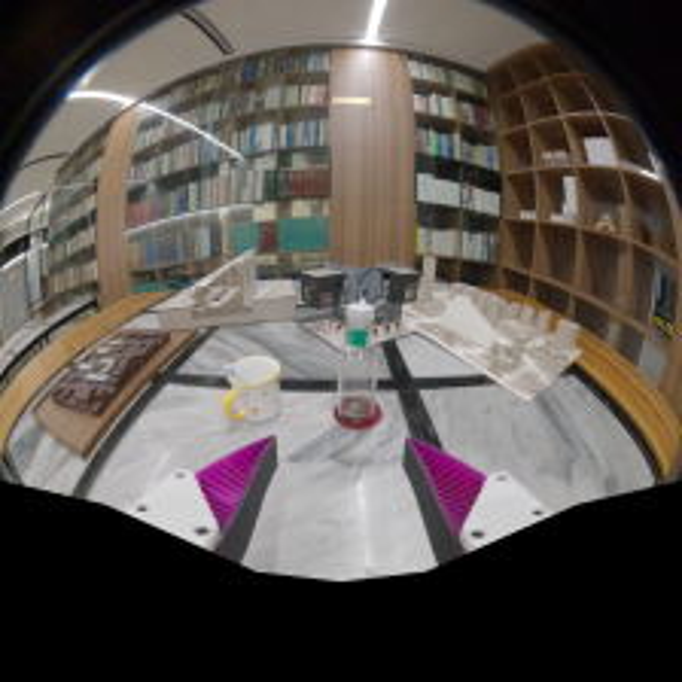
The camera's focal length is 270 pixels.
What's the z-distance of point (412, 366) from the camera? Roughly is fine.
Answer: The depth is 25 in.
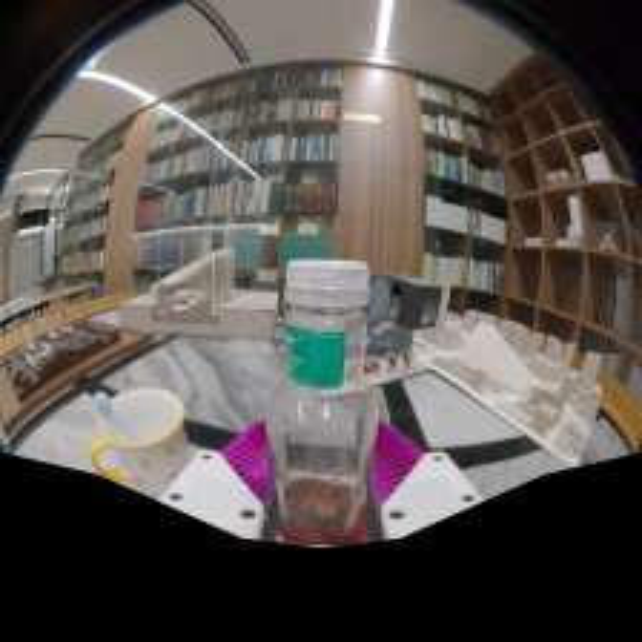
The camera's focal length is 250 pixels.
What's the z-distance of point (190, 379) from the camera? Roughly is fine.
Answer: The depth is 17 in.
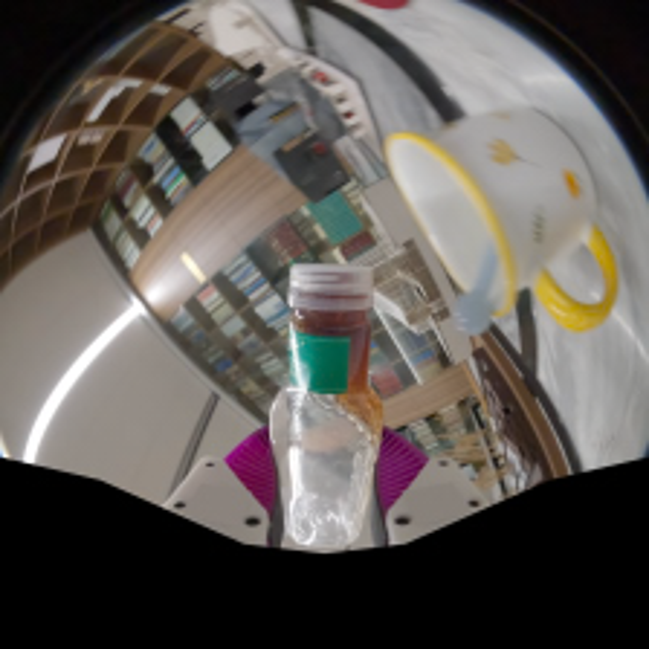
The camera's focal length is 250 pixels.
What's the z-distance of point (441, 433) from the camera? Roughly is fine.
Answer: The depth is 134 in.
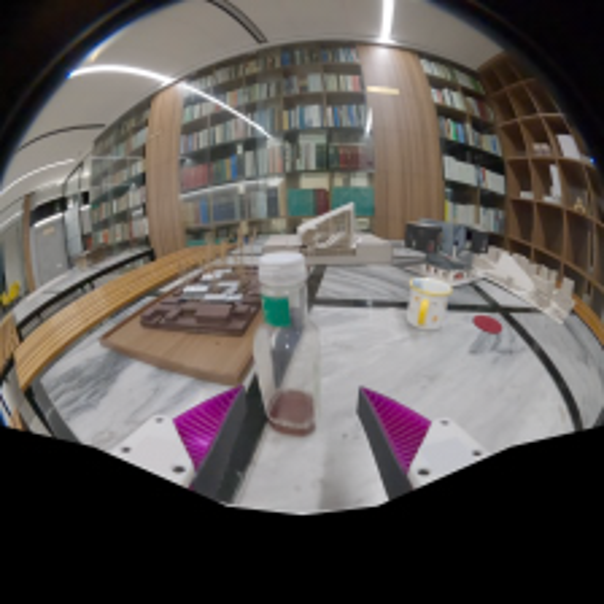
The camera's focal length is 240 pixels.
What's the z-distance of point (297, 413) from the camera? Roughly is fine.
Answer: The depth is 9 in.
